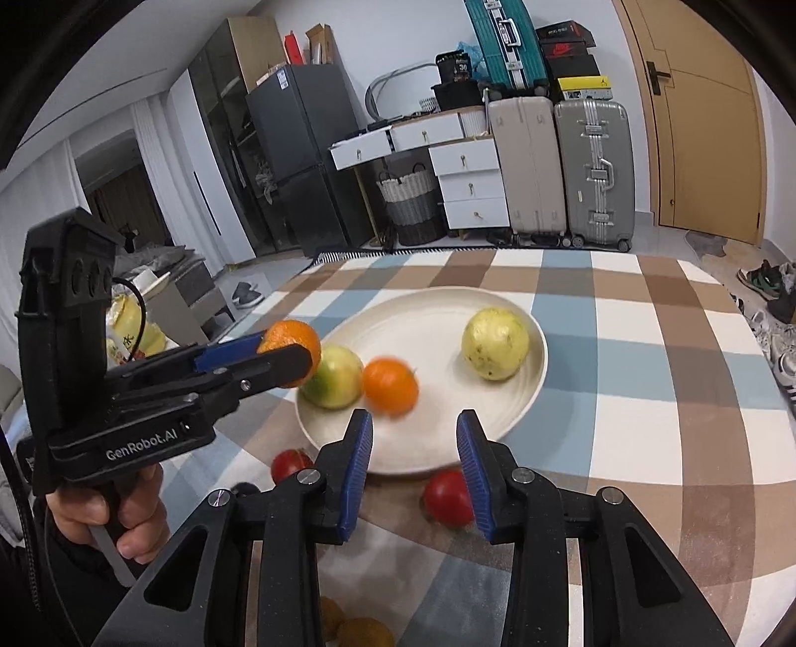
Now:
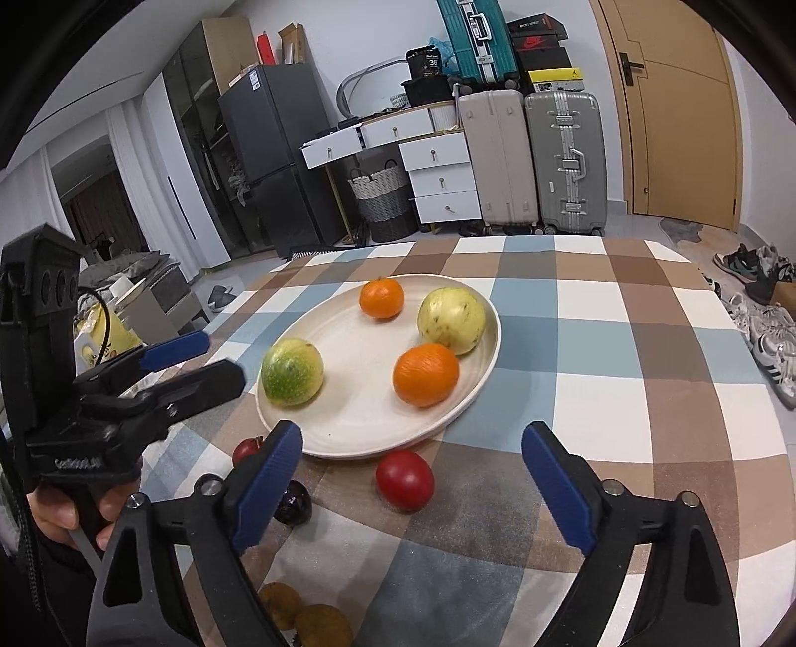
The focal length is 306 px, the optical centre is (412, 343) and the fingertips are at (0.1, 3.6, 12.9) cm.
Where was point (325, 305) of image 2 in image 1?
[365, 313]
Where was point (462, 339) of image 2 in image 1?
[506, 367]
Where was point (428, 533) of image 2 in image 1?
[471, 549]
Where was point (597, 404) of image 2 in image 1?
[634, 426]
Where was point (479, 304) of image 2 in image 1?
[523, 328]
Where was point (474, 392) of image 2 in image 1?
[523, 414]
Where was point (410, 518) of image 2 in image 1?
[454, 534]
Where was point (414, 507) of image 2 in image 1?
[459, 524]
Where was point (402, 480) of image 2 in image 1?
[450, 497]
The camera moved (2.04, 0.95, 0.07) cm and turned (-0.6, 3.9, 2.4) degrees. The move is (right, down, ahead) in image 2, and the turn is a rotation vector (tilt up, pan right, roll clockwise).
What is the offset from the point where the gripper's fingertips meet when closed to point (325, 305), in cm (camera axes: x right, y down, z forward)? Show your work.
In image 1: (365, 313)
Lens distortion: too large to triangulate
Estimated depth ≈ 31.3 cm
Right of the camera ≈ -9.3 cm
Down from the camera ≈ -4.1 cm
From the fingertips = (right, down, depth) − fingertips = (-9.3, -4.1, 31.3) − (0.1, 3.6, 12.9) = (-9.4, -7.7, 18.4) cm
Between the fingers? no
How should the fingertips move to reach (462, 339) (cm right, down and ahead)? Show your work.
In image 1: (506, 367)
Lens distortion: too large to triangulate
Estimated depth ≈ 21.9 cm
Right of the camera = (x − centre x) × depth ÷ focal length = (462 − 412) × 21.9 ÷ 306 = 3.6 cm
Down from the camera = (y − centre y) × depth ÷ focal length = (339 − 343) × 21.9 ÷ 306 = -0.3 cm
From the fingertips = (right, down, depth) − fingertips = (3.6, -0.3, 21.9) − (0.1, 3.6, 12.9) = (3.5, -3.9, 9.0) cm
Between the fingers? no
